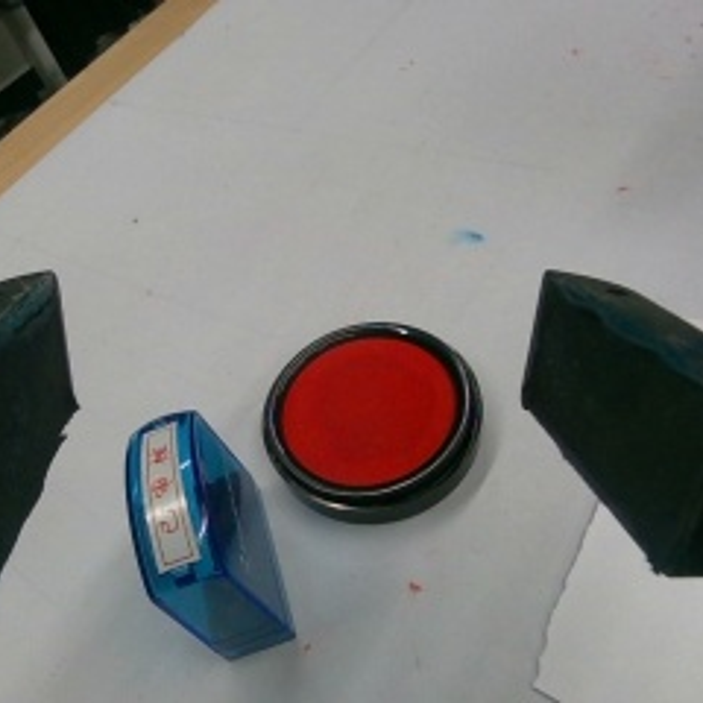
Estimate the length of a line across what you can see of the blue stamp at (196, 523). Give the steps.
Real size ~ 6.9 cm
Endpoints: (168, 418), (234, 658)
Size in the image = sqrt((234 - 168)**2 + (658 - 418)**2) = 249 px
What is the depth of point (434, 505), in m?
0.19
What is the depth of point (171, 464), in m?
0.15
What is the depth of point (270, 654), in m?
0.18
